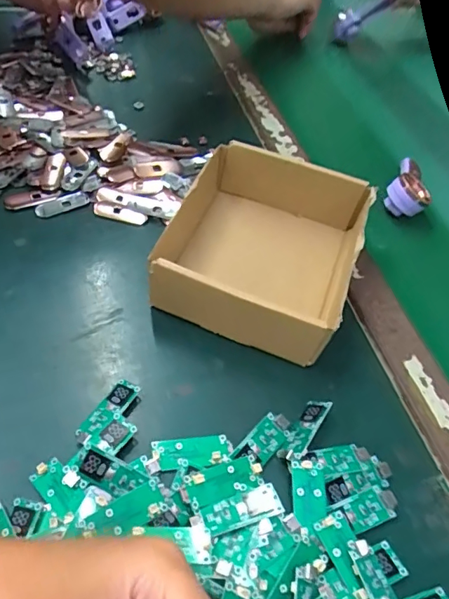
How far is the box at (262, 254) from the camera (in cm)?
38.3
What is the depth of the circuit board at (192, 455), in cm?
30.0
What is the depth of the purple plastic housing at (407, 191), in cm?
48.1
